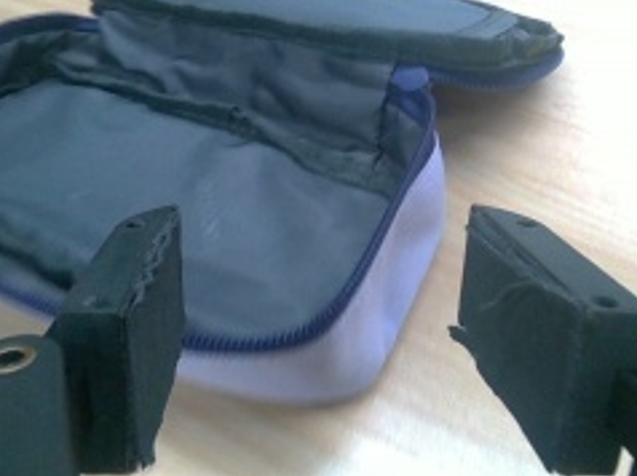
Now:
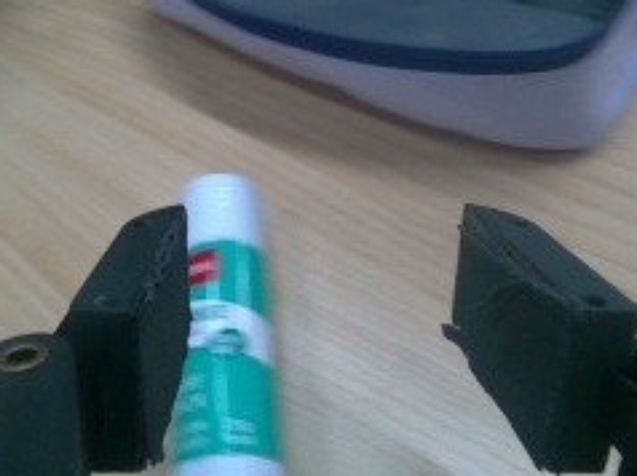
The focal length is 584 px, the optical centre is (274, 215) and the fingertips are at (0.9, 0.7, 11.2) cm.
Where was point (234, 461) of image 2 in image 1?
out of view
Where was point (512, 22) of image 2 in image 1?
[295, 204]
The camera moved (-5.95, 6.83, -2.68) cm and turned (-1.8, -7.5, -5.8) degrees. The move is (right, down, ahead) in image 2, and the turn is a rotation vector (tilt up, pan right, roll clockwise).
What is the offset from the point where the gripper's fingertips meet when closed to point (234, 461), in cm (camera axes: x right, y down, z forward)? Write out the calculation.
Same point in image 1: out of view, so can't triangulate
Depth by eye ≈ 11.9 cm
Right of the camera = (x − centre x) × depth / focal length = (234 − 274) × 11.9 / 584 = -0.8 cm
Down from the camera = (y − centre y) × depth / focal length = (461 − 215) × 11.9 / 584 = 5.0 cm
From the fingertips = (right, down, depth) − fingertips = (-0.8, 5.0, 11.9) − (0.9, 0.7, 11.2) = (-1.7, 4.3, 0.7) cm
If I closed now, would that point be between the fingertips? no
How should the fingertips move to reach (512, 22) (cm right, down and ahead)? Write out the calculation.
Same point in image 1: (295, 204)
Lens distortion: small
Without the rotation = (295, 204) rotated by (1.8, 7.5, 5.8) degrees = (374, 191)
Shift in y = 191 − 22 = 169 px
Pixels from centre = 191 − 215 = -24 px
Depth = (focal length × move down − pixels from centre × move ahead) / shift = (584 × 6.83 − (-24) × (-2.68)) / 169 = (3988.72 − 64.32) / 169 = 3924.4 / 169 = 23.2 cm
Right of the camera = (x − centre x) × depth / focal length = (512 − 274) × 23.2 / 584 = 9.5 cm
Down from the camera = (y − centre y) × depth / focal length = (22 − 215) × 23.2 / 584 = -7.7 cm
From the fingertips = (right, down, depth) − fingertips = (9.5, -7.7, 23.2) − (0.9, 0.7, 11.2) = (8.6, -8.4, 12.0) cm
If I closed now, would that point be between the fingertips? no
